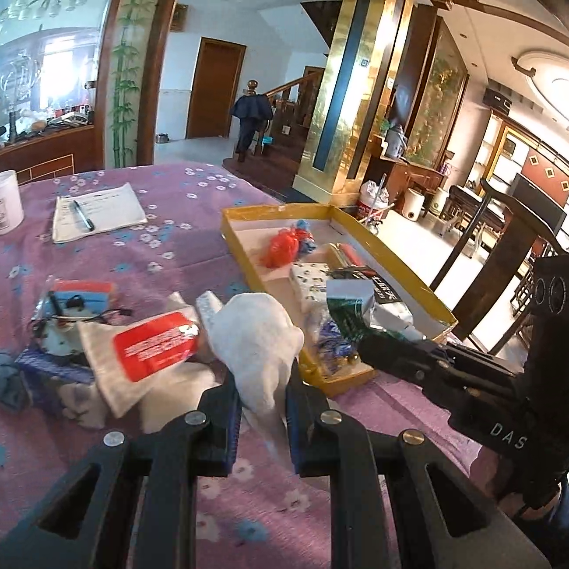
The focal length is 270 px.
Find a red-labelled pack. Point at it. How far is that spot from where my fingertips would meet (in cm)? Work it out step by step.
Where the fingertips would meet: pixel (262, 365), depth ≈ 13.1 cm
Red-labelled pack: pixel (156, 346), depth ≈ 19.9 cm
Forward = object depth - fingertip depth = 19.9 - 13.1 = 6.8 cm
Right of the fingertips ≈ -8.3 cm
Down from the fingertips ≈ 0.6 cm
Distance = √(forward² + right² + down²) = √(6.8² + (-8.3)² + 0.6²) = 10.7 cm
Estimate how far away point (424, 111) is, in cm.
238.1
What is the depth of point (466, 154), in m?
3.29
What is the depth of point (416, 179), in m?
3.28
